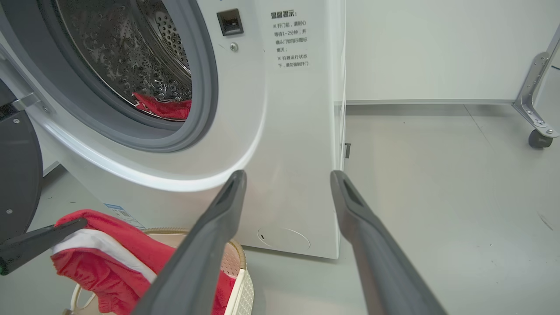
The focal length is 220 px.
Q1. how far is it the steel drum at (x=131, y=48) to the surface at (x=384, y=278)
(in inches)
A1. 28 inches

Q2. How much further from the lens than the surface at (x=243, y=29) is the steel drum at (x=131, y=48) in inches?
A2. 13 inches

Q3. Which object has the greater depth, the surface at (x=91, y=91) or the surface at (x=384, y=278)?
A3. the surface at (x=91, y=91)

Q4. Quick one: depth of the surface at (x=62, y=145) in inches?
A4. 15 inches

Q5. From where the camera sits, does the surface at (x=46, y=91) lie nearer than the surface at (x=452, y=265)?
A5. yes

